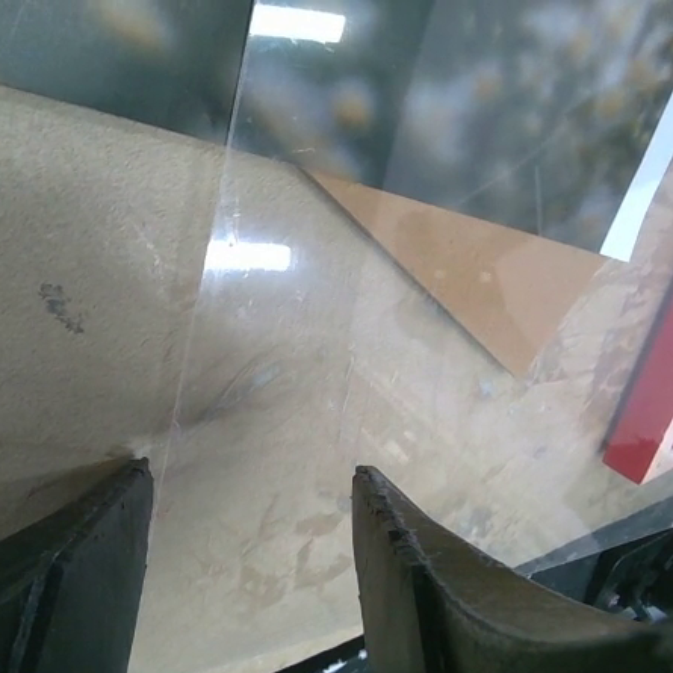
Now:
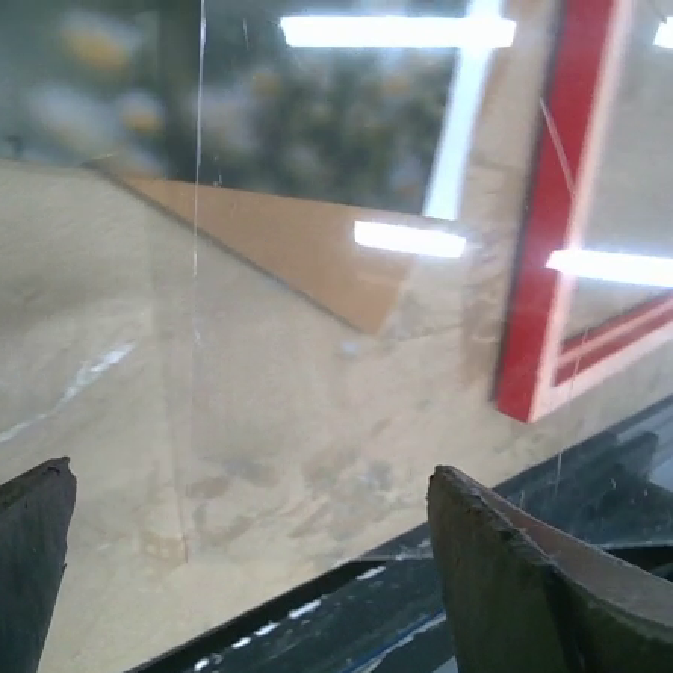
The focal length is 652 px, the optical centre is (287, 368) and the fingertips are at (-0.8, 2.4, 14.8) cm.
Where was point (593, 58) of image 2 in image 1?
out of view
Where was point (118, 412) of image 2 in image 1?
[250, 439]
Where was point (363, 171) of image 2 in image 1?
[555, 197]
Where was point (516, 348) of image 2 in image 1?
[643, 398]
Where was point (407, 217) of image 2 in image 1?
[580, 252]
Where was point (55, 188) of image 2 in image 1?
[243, 180]
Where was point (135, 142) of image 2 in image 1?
[340, 137]
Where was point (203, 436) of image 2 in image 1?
[326, 470]
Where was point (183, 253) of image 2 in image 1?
[355, 268]
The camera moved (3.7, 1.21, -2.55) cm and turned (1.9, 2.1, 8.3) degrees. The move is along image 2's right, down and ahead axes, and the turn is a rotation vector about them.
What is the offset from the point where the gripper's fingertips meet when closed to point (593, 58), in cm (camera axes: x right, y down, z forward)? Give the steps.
In image 1: out of view, so can't triangulate
Estimated depth ≈ 27.4 cm
Right of the camera ≈ 13.1 cm
Down from the camera ≈ -13.2 cm
Offset = (right, down, depth) - fingertips = (13.1, -13.2, 27.4) - (-0.8, 2.4, 14.8) = (13.9, -15.6, 12.6) cm
Between the fingers? no
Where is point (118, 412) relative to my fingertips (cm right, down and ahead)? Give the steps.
In image 1: (250, 439)
Lens distortion: small
Without the rotation = (250, 439) rotated by (-1.9, -2.1, -8.3) degrees = (238, 467)
Shift in x = 238 - 118 = 120 px
Pixels from centre = 238 - 287 = -49 px
Depth = (focal length × move right - pixels from centre × move ahead) / shift = (652 × 3.7 - (-49) × (-2.55)) / 120 = (2412.4 - 124.95) / 120 = 2287.45 / 120 = 19.1 cm
Right of the camera = (x - centre x) × depth / focal length = (118 - 287) × 19.1 / 652 = -5.0 cm
Down from the camera = (y - centre y) × depth / focal length = (412 - 368) × 19.1 / 652 = 1.3 cm
Offset = (right, down, depth) - fingertips = (-5.0, 1.3, 19.1) - (-0.8, 2.4, 14.8) = (-4.2, -1.1, 4.3) cm
Between the fingers? no
